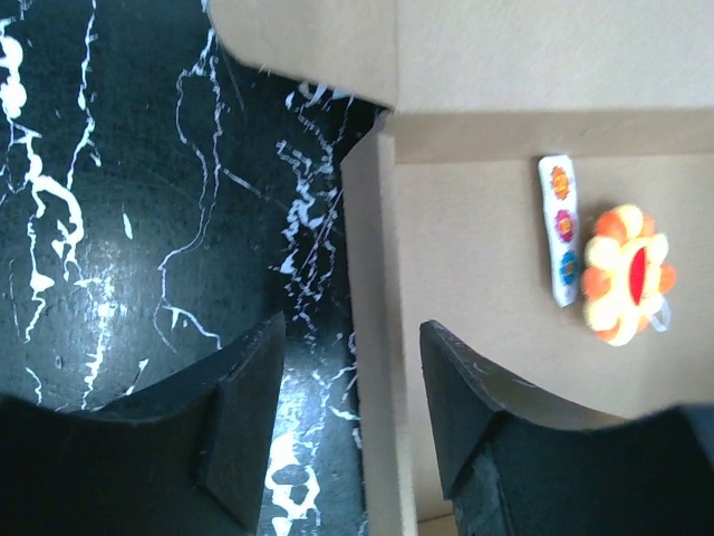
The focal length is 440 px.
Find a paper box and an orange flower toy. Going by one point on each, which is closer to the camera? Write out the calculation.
Paper box: pixel (492, 84), depth ≈ 13.9 cm
Orange flower toy: pixel (626, 284), depth ≈ 20.6 cm
Depths: 13.9 < 20.6
Answer: paper box
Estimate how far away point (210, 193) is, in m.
0.182
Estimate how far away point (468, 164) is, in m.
0.208
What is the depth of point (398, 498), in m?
0.149
